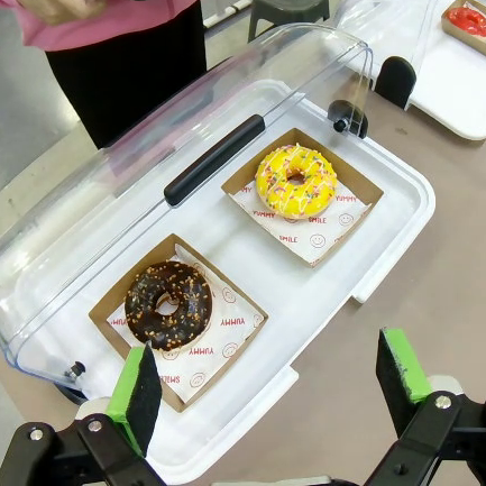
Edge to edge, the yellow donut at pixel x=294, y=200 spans 92 millimeters.
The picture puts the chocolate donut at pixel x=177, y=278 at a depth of 406 millimeters.
